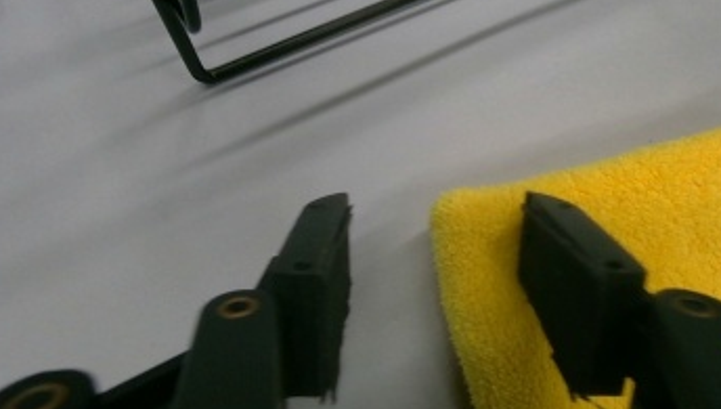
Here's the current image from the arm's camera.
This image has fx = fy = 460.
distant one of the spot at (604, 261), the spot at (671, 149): The spot at (671, 149).
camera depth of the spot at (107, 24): 15.2 cm.
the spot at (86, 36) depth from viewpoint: 15.0 cm.
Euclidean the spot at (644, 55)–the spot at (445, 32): 7.5 cm.
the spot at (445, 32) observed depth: 15.9 cm.
